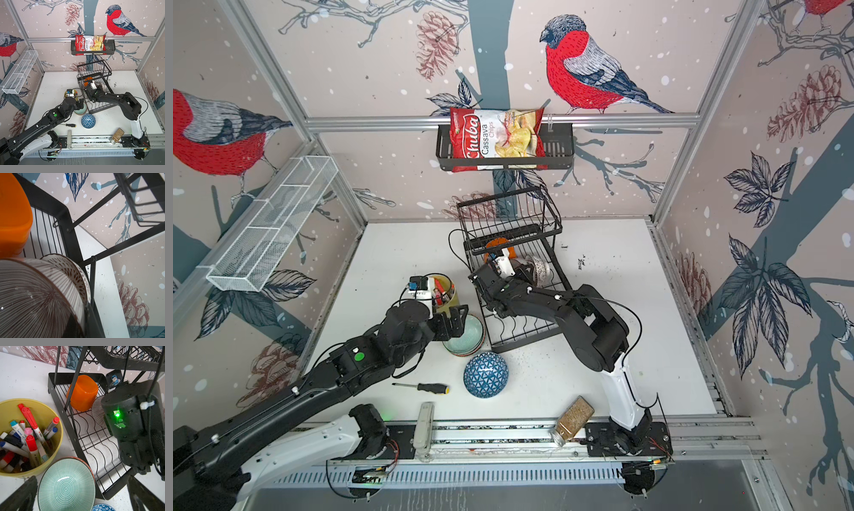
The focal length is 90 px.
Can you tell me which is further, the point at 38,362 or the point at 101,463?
the point at 38,362

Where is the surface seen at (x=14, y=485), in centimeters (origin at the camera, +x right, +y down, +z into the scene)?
(-16.5, 12.8, 22.4)

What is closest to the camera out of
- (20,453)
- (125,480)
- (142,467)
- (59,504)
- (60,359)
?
(142,467)

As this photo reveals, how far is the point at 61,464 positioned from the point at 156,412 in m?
0.194

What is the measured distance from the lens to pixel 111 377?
20.0 cm

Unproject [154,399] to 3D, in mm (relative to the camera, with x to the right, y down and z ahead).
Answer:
(75, -28, 98)

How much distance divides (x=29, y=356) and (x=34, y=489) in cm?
57.7

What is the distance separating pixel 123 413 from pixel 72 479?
0.196 meters

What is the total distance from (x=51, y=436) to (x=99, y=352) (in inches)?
6.80

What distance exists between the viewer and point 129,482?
0.093 metres

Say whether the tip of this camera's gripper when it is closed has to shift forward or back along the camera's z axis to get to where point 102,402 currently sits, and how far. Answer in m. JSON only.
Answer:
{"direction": "forward", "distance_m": 0.042}

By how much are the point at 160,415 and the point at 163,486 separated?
43.0 centimetres

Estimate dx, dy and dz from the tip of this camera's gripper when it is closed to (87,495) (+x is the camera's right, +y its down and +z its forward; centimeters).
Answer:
(1.3, 8.7, 11.2)

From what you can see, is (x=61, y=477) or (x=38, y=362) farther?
(x=38, y=362)

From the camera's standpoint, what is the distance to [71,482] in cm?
23.2

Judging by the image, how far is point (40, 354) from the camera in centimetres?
45.6

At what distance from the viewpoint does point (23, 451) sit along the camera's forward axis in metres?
0.187

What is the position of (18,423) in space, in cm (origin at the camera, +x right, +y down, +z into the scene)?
(-12.4, -1.0, 17.7)

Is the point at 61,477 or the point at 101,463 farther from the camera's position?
the point at 101,463

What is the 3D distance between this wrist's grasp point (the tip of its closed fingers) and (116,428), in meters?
0.080

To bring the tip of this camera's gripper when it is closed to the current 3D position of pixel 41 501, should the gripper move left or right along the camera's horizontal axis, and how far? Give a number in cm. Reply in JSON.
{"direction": "left", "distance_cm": 7.3}

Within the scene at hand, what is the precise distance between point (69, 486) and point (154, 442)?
0.201 metres

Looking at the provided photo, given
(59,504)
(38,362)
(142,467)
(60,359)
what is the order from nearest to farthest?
(142,467) < (59,504) < (38,362) < (60,359)

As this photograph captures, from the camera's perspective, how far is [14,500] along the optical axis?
0.212 ft

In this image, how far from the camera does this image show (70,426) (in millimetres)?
285

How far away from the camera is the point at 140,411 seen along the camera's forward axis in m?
0.111

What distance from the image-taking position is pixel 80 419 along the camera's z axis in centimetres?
37.2
